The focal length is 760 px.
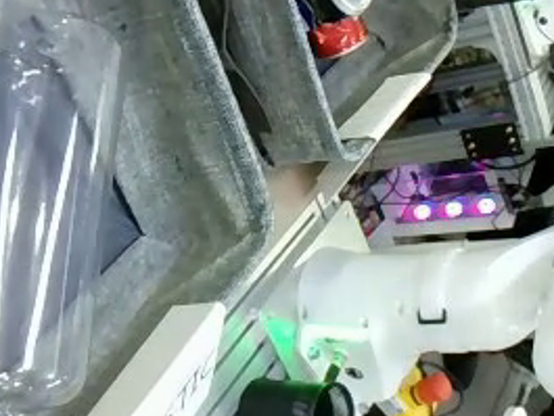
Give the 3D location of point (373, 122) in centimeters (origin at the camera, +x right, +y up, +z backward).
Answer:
(7.9, 7.2, -62.3)

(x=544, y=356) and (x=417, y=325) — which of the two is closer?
(x=544, y=356)

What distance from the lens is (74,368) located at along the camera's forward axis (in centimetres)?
43.4

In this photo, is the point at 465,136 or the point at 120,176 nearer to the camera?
the point at 120,176

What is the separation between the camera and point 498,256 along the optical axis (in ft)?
2.568

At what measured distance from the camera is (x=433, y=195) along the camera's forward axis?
8.109 ft

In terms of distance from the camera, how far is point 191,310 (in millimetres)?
450

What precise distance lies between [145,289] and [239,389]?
13.71 inches

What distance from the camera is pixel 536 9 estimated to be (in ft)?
5.577

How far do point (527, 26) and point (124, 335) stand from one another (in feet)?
4.928

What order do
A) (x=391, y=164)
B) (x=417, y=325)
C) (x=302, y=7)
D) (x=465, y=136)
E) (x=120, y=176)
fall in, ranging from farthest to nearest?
(x=391, y=164) > (x=465, y=136) > (x=417, y=325) > (x=302, y=7) > (x=120, y=176)

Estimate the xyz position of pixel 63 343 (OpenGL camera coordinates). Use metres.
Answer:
(-0.128, -0.080, -0.439)

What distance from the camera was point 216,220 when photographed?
497 mm

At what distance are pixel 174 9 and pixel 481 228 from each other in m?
2.128

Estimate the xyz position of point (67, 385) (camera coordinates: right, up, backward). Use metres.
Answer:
(-0.123, -0.103, -0.426)

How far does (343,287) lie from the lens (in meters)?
0.854

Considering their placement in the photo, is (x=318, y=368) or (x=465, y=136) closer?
(x=318, y=368)

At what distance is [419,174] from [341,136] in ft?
6.133

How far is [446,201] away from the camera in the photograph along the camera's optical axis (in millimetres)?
2461

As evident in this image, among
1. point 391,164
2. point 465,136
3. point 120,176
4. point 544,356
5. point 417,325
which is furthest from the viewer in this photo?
point 391,164

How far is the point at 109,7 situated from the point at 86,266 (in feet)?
0.531

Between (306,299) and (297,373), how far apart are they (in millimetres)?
85

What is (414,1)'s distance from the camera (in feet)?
2.476
